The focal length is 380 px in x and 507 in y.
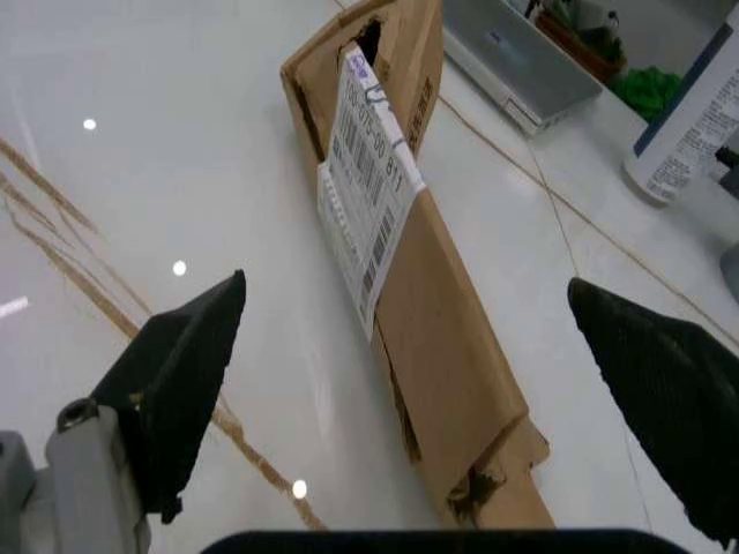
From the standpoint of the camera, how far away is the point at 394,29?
18.6 cm

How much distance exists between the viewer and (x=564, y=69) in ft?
1.490

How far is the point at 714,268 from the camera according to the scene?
1.124ft

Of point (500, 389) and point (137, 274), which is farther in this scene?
point (137, 274)

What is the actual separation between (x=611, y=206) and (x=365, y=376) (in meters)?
0.293

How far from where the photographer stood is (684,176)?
0.349m

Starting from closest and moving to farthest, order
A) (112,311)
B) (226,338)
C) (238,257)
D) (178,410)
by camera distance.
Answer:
1. (178,410)
2. (226,338)
3. (112,311)
4. (238,257)

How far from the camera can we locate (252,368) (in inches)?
6.68

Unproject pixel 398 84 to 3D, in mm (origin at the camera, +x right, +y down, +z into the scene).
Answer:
(16, -73, 188)

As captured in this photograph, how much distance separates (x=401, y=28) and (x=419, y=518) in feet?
0.575

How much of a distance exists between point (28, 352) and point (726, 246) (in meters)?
0.546

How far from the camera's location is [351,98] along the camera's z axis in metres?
0.168

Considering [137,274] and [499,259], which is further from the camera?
[499,259]

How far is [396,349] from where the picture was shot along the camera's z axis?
0.473 feet

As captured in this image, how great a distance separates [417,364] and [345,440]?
0.053 metres

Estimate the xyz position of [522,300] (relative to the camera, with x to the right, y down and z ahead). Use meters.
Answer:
(0.102, 0.010, 0.245)

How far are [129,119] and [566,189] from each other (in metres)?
0.341

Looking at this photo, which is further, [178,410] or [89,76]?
[89,76]

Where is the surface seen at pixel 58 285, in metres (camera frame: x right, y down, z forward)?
(-0.135, 0.002, 0.162)

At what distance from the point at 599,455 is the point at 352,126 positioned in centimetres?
18.5

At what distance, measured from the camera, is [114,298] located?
167 millimetres

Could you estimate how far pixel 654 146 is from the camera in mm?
350

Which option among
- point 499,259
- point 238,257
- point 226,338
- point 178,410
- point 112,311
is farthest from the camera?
point 499,259
